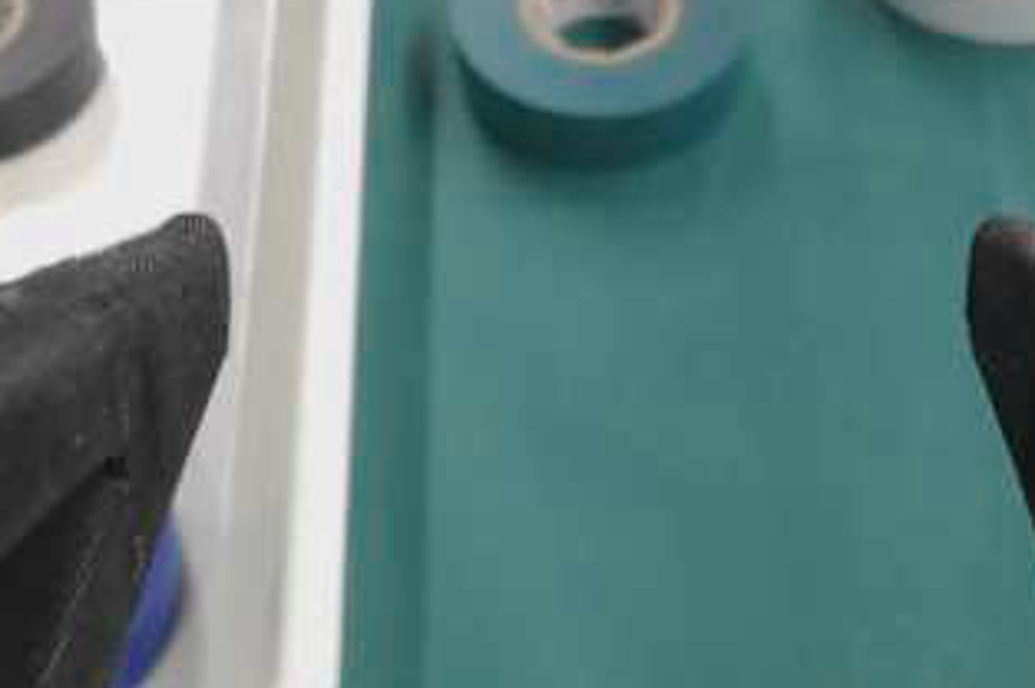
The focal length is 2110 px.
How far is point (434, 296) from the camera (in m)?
0.462
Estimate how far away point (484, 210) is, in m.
0.478
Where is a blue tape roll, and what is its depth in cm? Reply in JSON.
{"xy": [593, 28], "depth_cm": 51.7}
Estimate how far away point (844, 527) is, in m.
0.423
